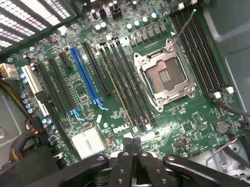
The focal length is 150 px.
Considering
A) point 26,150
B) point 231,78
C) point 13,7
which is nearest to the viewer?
point 13,7

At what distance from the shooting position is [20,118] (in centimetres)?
24.3

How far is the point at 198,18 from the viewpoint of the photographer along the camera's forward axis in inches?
9.34

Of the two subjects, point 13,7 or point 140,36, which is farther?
point 140,36

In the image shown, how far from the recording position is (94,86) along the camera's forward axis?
0.822 feet

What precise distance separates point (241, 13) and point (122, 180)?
0.723 ft

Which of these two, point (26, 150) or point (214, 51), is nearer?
point (26, 150)

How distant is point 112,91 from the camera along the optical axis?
25.2cm

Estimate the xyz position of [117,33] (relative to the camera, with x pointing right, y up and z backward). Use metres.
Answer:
(-0.012, 0.099, -0.245)

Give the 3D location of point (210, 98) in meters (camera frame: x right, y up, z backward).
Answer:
(0.131, -0.005, -0.232)

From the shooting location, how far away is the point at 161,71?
245mm

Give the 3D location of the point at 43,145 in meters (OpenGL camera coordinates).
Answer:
(-0.125, -0.077, -0.235)

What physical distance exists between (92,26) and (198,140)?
0.255 m

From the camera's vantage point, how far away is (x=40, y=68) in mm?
245

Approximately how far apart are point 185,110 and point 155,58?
0.320 feet

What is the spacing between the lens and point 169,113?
25.1 centimetres

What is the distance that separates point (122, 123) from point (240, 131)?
19.5cm

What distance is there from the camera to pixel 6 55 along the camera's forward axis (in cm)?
25.3

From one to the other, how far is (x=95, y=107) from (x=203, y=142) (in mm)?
187

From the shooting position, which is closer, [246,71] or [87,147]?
[246,71]

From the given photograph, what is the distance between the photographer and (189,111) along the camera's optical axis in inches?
9.84

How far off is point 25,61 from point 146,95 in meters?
0.209

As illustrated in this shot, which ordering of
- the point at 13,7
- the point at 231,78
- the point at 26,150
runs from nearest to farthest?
1. the point at 13,7
2. the point at 26,150
3. the point at 231,78
